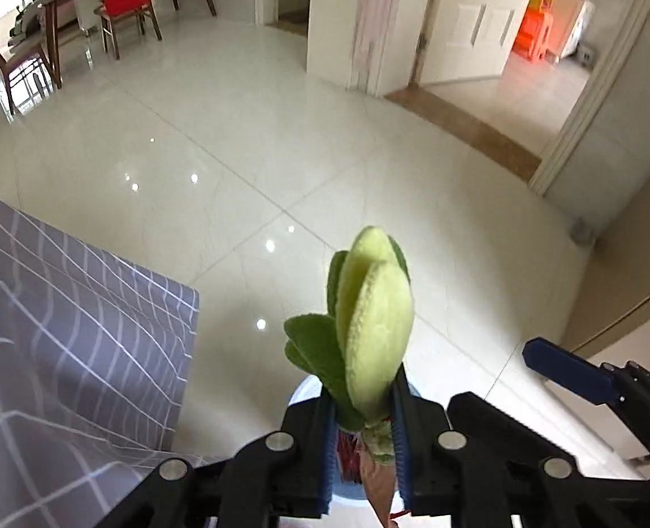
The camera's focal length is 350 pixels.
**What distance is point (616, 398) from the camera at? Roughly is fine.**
The depth is 4 inches.

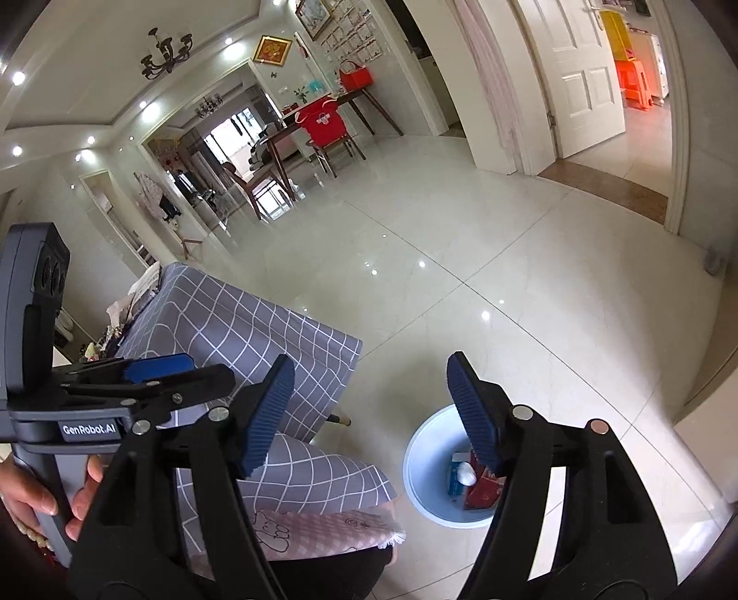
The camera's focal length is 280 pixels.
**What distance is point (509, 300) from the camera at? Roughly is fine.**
The depth is 35 inches.

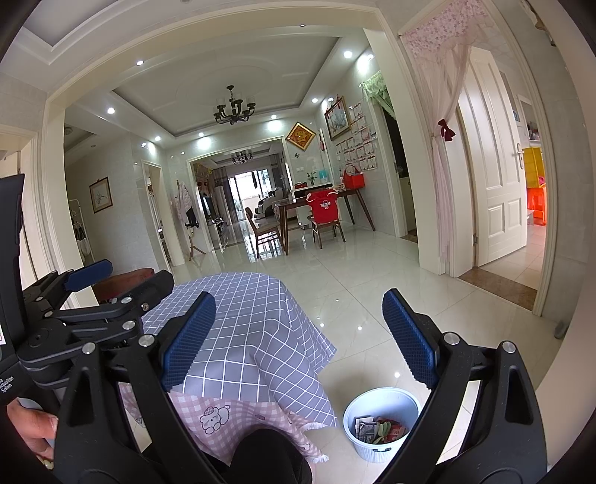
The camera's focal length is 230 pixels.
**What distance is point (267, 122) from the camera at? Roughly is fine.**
The depth is 181 inches.

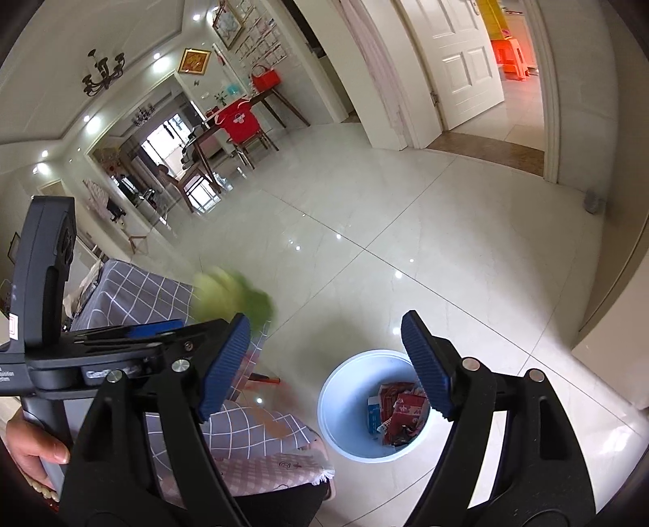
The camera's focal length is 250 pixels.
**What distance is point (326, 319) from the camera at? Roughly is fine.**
The depth is 36 inches.

